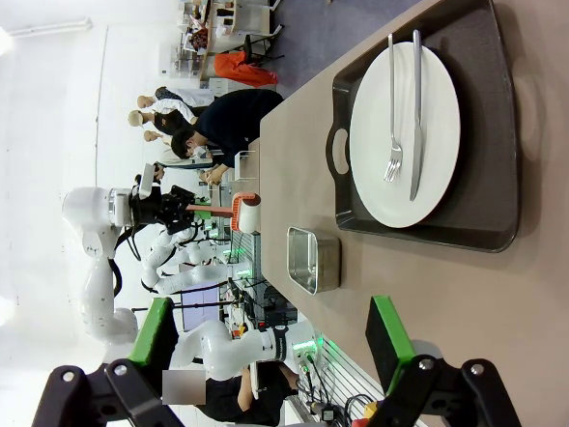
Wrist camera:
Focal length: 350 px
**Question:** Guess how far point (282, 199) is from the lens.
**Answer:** 1058 millimetres

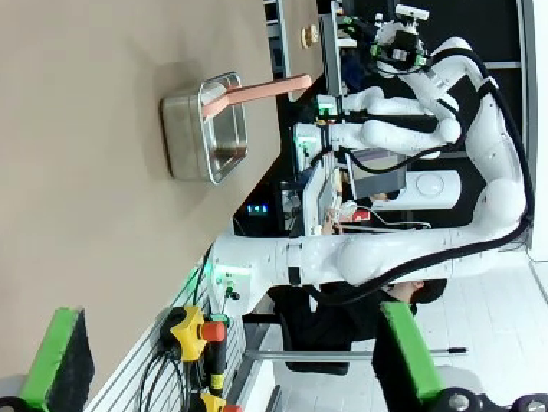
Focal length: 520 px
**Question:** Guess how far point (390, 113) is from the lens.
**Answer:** 2911 millimetres

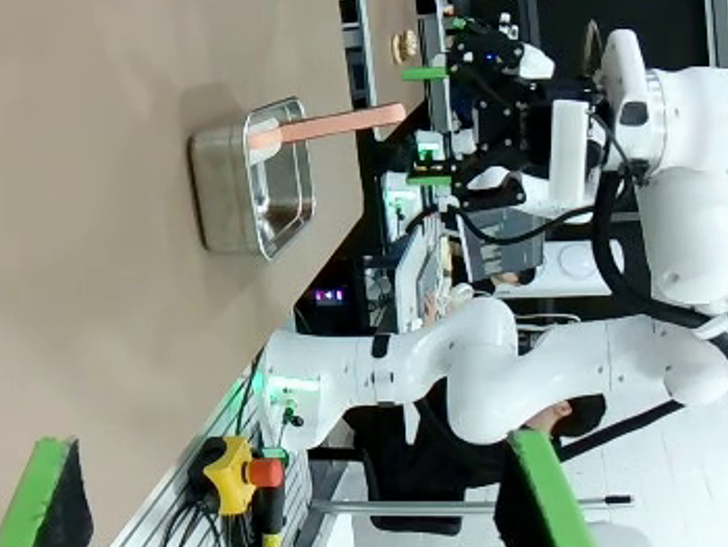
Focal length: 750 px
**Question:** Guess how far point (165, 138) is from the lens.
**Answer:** 563 millimetres

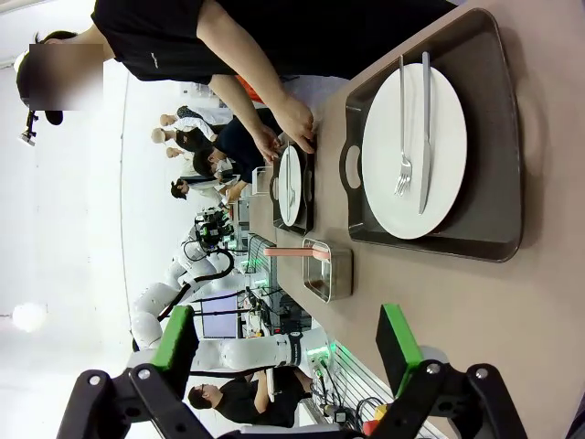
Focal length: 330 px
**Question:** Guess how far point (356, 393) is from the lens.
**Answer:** 966 millimetres

